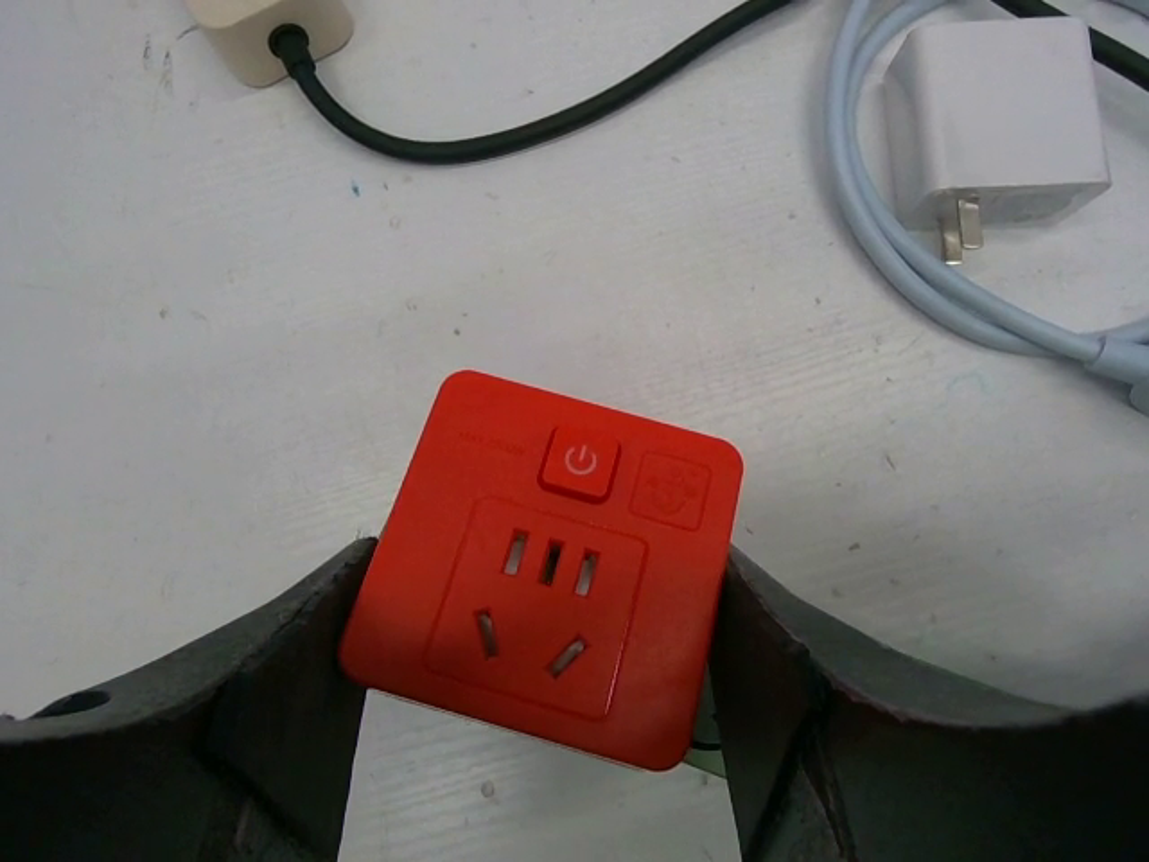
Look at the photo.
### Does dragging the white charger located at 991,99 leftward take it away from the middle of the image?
No

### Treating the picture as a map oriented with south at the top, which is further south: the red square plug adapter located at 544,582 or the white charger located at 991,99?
The white charger

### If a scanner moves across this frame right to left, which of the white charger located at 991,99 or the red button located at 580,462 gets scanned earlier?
The white charger

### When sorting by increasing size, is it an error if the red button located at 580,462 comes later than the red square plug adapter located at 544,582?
Yes

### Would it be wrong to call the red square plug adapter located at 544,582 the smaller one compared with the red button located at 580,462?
Yes

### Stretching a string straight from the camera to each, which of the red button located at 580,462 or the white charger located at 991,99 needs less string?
The red button

